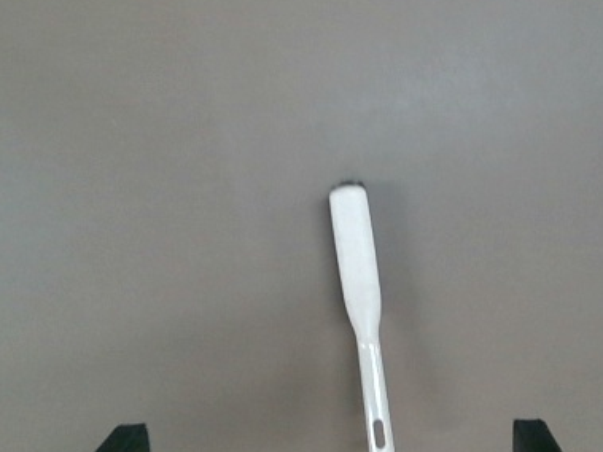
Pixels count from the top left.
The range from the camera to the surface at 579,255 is 25.3in.
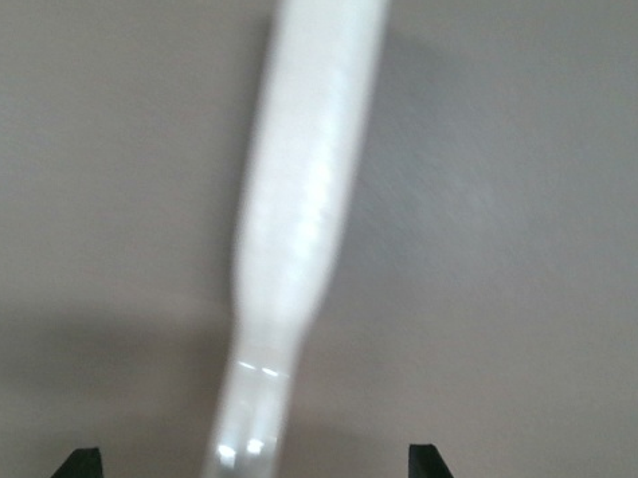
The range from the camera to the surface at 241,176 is 9.5in.
